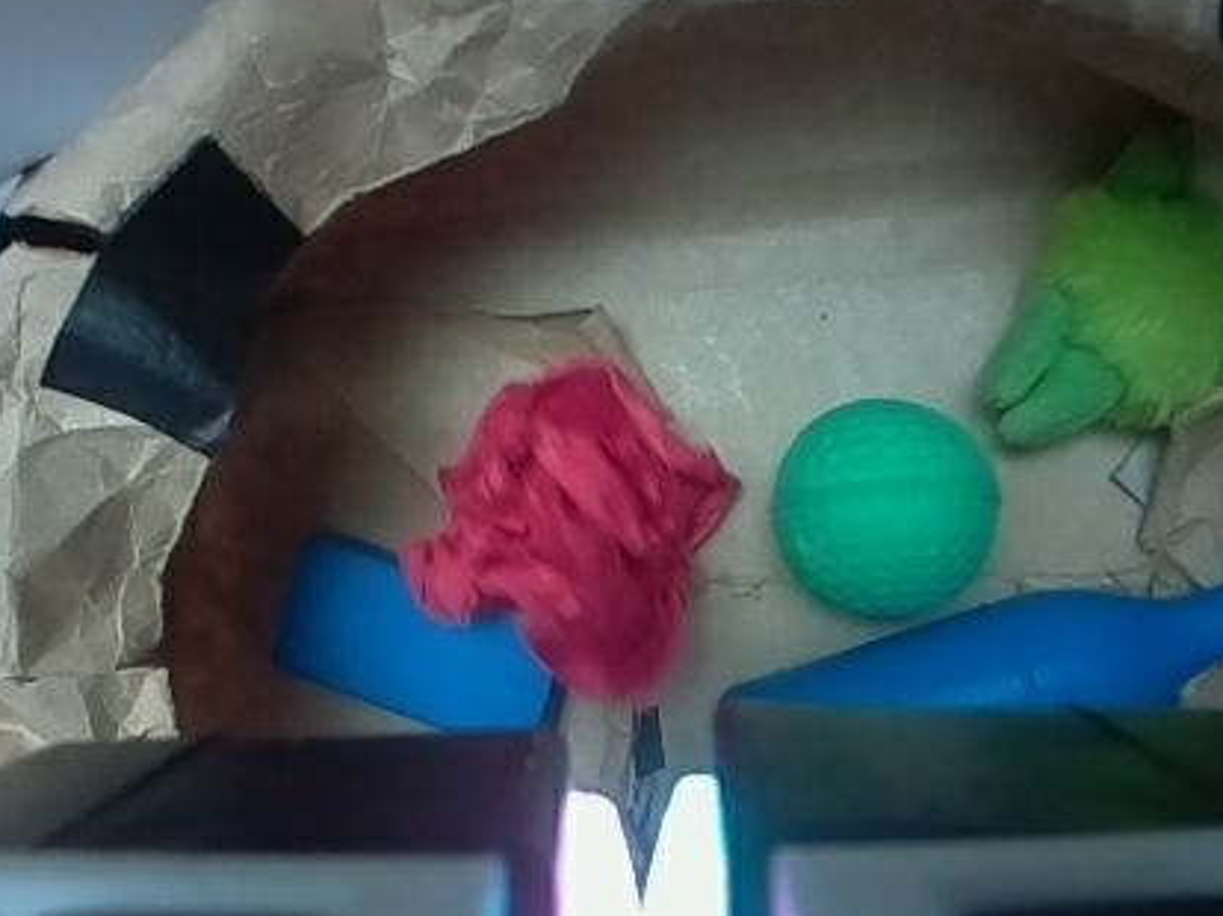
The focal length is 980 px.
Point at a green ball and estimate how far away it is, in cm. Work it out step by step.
Location: (887, 500)
Edge pixels: (775, 508), (997, 508)
Size in the image = 997 - 775 = 222 px
Physical size: about 3.8 cm
Depth = focal length * physical size / size in the image = 980 * 3.8 / 222 = 16.8 cm
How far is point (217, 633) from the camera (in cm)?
21.6
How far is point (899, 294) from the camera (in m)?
0.19
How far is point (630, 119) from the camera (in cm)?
18.8
